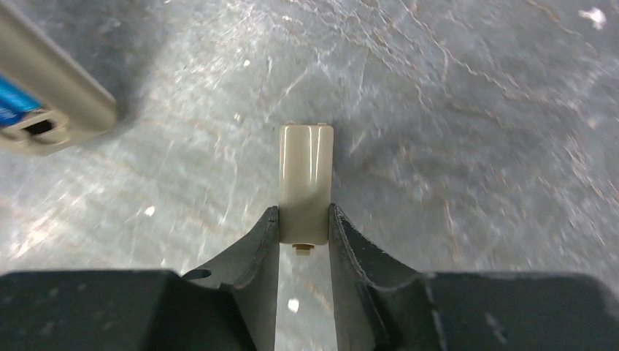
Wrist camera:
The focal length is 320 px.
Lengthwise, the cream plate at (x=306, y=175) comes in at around 6.1cm.
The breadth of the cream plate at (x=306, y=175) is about 2.3cm.
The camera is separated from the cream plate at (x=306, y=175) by 13.9cm.
